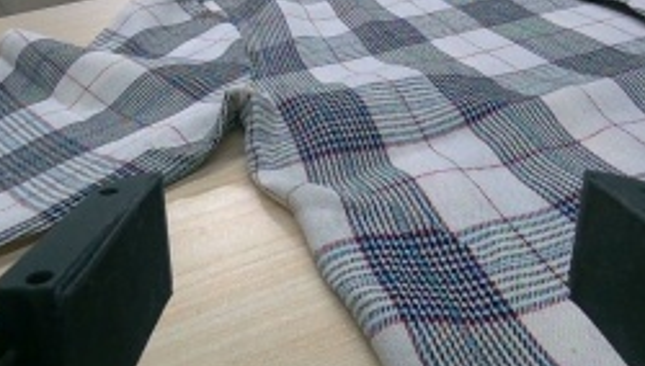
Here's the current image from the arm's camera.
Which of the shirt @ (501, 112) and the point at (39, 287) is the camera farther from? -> The farther one is the shirt @ (501, 112).
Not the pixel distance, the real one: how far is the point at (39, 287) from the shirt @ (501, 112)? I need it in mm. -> Straight line: 204 mm.
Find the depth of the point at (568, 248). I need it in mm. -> The camera is 174 mm from the point at (568, 248).
